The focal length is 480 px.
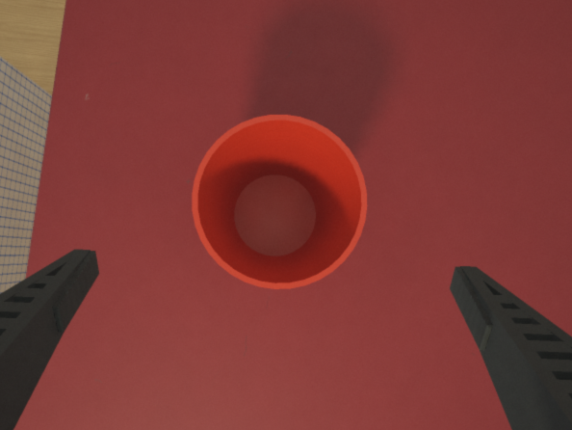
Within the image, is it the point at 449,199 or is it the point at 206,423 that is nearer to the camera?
the point at 206,423

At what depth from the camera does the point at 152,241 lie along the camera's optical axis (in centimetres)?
34.0

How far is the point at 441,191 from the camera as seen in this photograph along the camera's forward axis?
1.161 feet

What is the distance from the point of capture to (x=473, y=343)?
1.134ft

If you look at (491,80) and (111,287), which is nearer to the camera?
(111,287)

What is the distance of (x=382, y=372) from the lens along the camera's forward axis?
341 mm

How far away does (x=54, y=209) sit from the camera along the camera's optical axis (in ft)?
1.111

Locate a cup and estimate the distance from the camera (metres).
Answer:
[279, 201], 0.343 metres

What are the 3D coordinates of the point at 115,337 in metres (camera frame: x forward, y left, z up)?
(0.333, 0.120, -0.086)

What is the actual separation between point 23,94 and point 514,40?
912 millimetres

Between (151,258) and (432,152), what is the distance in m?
0.218

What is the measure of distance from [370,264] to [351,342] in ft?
0.188

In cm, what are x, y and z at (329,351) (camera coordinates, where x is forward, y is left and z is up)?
(34.0, -3.1, -9.7)

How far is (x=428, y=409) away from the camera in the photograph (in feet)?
1.116

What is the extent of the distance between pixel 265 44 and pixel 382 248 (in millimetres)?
173

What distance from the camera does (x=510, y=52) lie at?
36.5 centimetres

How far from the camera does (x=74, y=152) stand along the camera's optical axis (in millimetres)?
343
